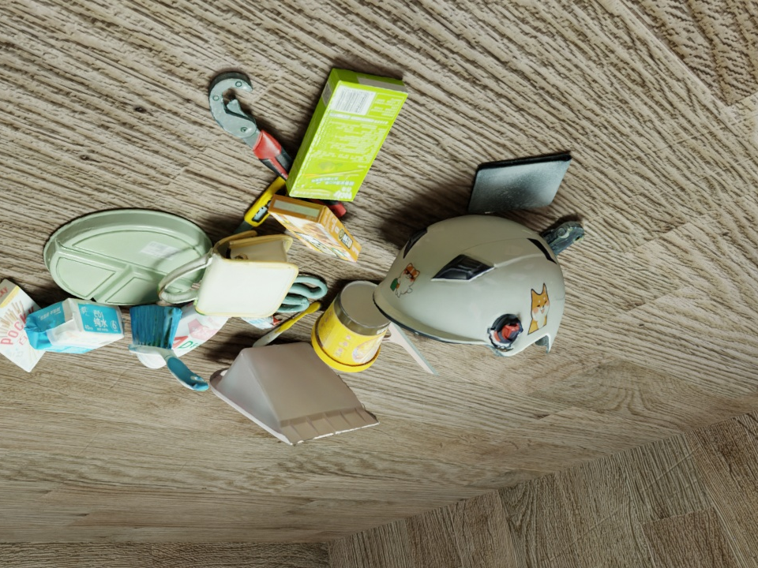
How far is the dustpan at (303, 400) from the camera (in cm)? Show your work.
Edges: (209, 382), (377, 423)
Real span ≈ 30.8 cm
Span in the image = √((377 - 209)² + (423 - 382)²) = 173 px
Focal length ≈ 720 px
Distance = focal length × real span / span in the image = 720 × 30.8 / 173 = 128.2 cm
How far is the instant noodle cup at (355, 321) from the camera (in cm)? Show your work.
Edges: (352, 281), (352, 372)
Real span ≈ 14.8 cm
Span in the image = 372 - 281 = 91 px
Distance = focal length × real span / span in the image = 720 × 14.8 / 91 = 117.1 cm
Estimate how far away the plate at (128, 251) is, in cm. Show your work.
Edges: (43, 247), (212, 246)
Real span ≈ 23.3 cm
Span in the image = √((212 - 43)² + (247 - 246)²) = 169 px
Distance = focal length × real span / span in the image = 720 × 23.3 / 169 = 99.3 cm
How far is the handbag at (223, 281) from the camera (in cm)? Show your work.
Edges: (161, 280), (295, 279)
Real span ≈ 18.6 cm
Span in the image = √((295 - 161)² + (280 - 279)²) = 134 px
Distance = focal length × real span / span in the image = 720 × 18.6 / 134 = 99.9 cm
